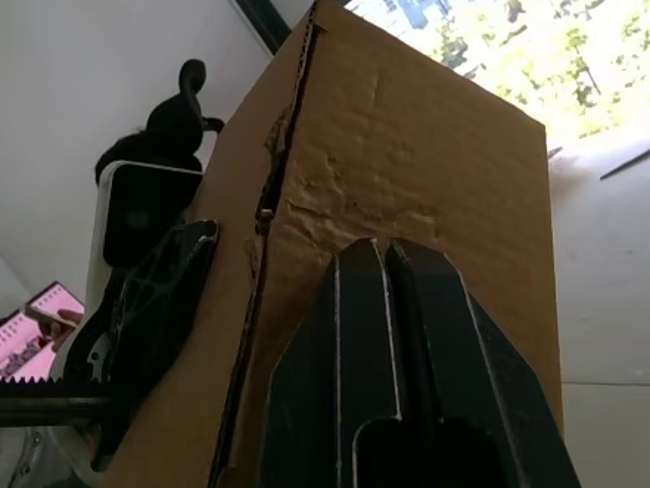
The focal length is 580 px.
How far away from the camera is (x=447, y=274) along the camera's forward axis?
0.261 ft

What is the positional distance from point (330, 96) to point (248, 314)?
1.85 inches

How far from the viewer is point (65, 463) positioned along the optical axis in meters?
0.25

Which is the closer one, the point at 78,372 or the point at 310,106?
the point at 310,106

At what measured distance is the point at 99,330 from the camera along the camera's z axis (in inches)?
8.14

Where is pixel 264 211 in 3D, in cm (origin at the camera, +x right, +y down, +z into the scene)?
(-1.1, -0.6, 10.8)

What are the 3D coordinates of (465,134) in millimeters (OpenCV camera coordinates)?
(31, -24, 128)

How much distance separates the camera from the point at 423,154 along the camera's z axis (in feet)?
0.40

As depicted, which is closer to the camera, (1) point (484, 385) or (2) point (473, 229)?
(1) point (484, 385)

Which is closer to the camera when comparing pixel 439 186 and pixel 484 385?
pixel 484 385

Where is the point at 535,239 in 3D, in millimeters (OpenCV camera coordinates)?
(47, -1, 128)

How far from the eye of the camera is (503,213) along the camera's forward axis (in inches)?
4.96

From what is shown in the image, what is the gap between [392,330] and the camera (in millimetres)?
72

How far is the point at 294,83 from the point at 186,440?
0.223 ft

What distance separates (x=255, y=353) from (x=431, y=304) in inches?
1.28

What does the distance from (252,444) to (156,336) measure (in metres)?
0.06

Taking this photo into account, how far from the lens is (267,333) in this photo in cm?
9.4

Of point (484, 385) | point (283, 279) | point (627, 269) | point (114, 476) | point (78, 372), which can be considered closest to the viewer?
point (484, 385)

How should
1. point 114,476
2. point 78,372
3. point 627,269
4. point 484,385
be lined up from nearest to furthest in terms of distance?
point 484,385, point 114,476, point 78,372, point 627,269

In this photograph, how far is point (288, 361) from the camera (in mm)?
71

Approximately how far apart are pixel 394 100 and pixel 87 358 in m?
0.14

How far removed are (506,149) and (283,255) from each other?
6.3cm

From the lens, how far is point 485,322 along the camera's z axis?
74 mm
